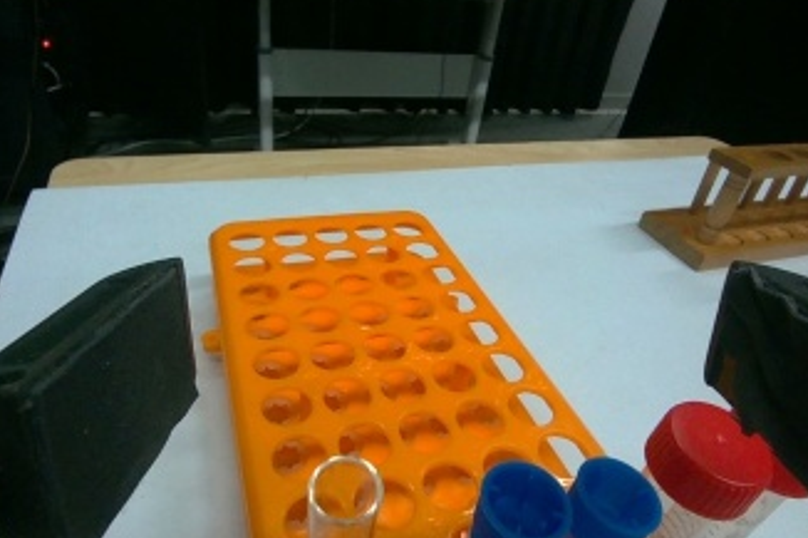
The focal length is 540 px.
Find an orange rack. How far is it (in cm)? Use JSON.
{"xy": [385, 373], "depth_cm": 21.4}
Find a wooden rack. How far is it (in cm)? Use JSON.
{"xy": [769, 216], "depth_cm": 46.4}
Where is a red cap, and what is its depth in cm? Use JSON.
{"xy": [707, 462], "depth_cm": 10.1}
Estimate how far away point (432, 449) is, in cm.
18.9
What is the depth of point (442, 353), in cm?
22.7
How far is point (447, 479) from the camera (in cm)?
18.1
